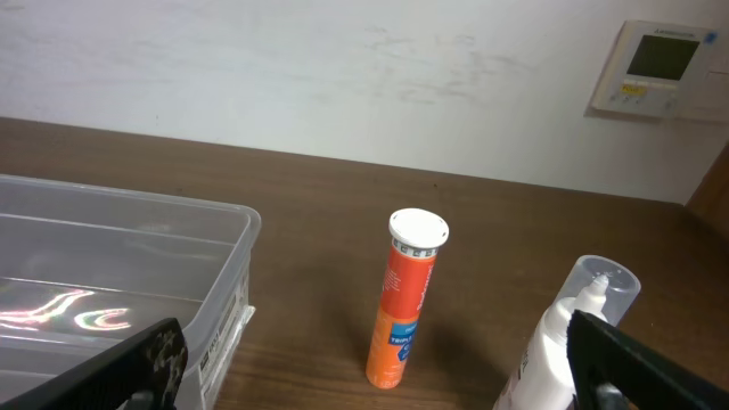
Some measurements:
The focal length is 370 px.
Q1. With x increasing toward the image's left edge, which of the white bottle @ (x=600, y=288) or the white cap @ (x=418, y=228) has the larger x?
A1. the white cap

Q2. Would sliding the white bottle @ (x=600, y=288) a little rightward in the image bring it nearer to the white cap @ (x=418, y=228)?
A2. no

Q3. If a hook dragged the container @ (x=122, y=260) horizontally until it reached the nearer side edge of the picture, would it move left or right?
A3. left

Q4. Sweeping your eyes across from the right edge, would the container @ (x=122, y=260) be seen before or after the midpoint?
A4. after

